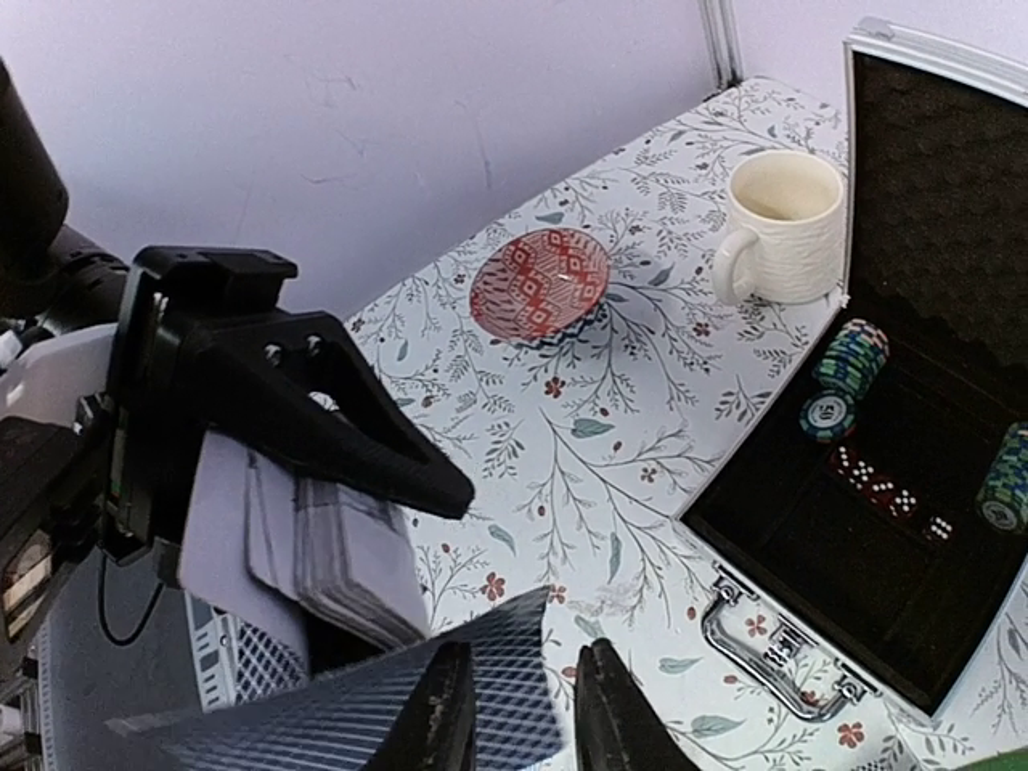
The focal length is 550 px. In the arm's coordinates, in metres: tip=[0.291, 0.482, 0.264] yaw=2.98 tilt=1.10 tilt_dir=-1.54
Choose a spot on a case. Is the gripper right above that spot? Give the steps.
Case: pixel (901, 606)
Spot straight below the gripper: (671, 699)
Error right in the picture ~ 0.145 m
Error up in the picture ~ 0.025 m
Picture right, in the arm's axes = (cos(yaw), sin(yaw)) = (cos(2.98), sin(2.98)) = (-0.987, 0.161)
Picture up, in the arm's axes = (-sin(yaw), cos(yaw)) = (-0.161, -0.987)
Move = error right * picture right + error up * picture up = 0.145 * (-0.987, 0.161) + 0.025 * (-0.161, -0.987) = (-0.147, -0.001) m
New position = tip + move = (0.291, 0.482) + (-0.147, -0.001) = (0.144, 0.481) m
Length of the move = sqrt((-0.147)**2 + (-0.001)**2) = 0.147 m
Lined up (within 0.02 m)? 0.147 >= 0.02, so no
